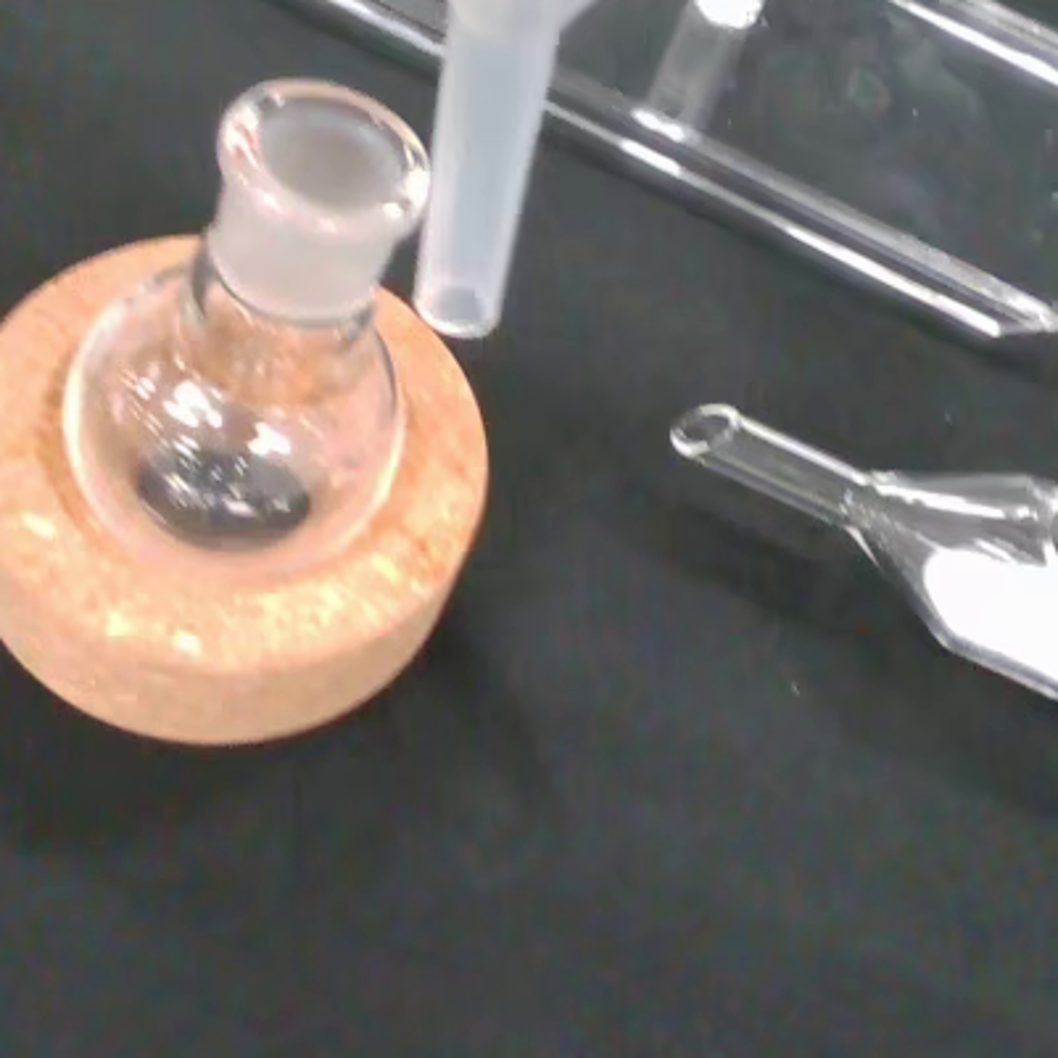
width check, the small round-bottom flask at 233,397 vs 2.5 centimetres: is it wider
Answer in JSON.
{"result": true}

